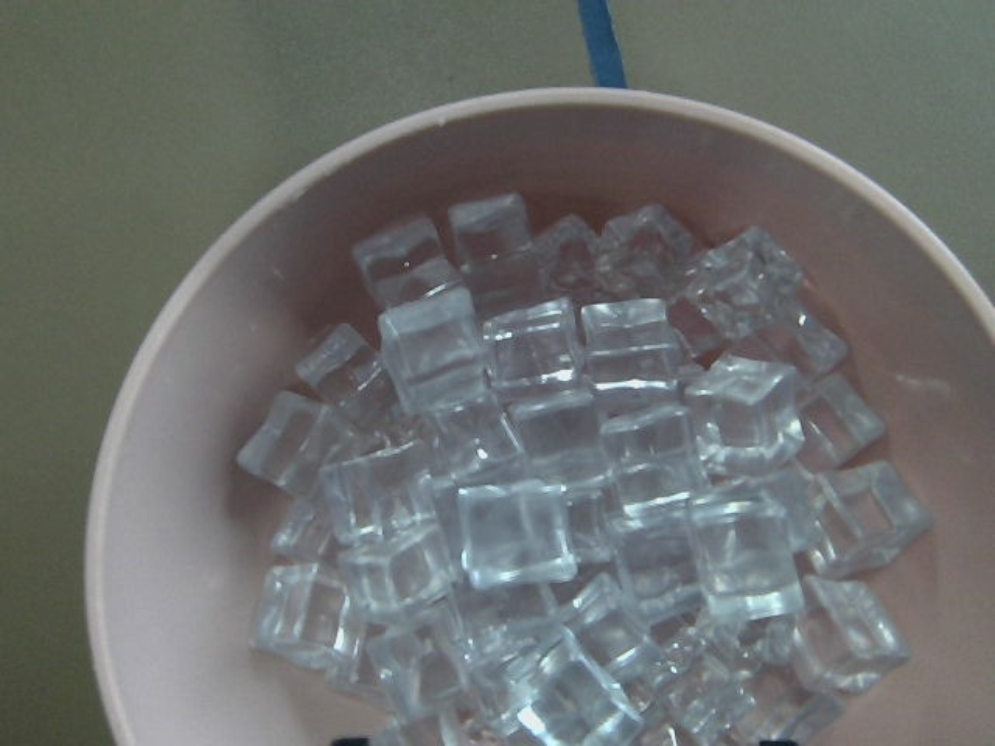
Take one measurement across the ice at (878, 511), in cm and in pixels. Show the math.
True span ≈ 2.5 cm
Edges: (819, 529), (916, 501)
Span in the image = √((916 − 819)² + (529 − 501)²) = 101 px
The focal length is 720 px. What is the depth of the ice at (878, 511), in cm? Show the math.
Depth = focal length × true span ÷ span in the image = 720 × 2.5 ÷ 101 = 17.8 cm
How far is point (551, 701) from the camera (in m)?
0.177
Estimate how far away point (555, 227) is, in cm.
19.0
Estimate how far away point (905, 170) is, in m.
0.238
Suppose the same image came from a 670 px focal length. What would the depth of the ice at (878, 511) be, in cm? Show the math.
Depth = focal length × true span ÷ span in the image = 670 × 2.5 ÷ 101 = 16.6 cm
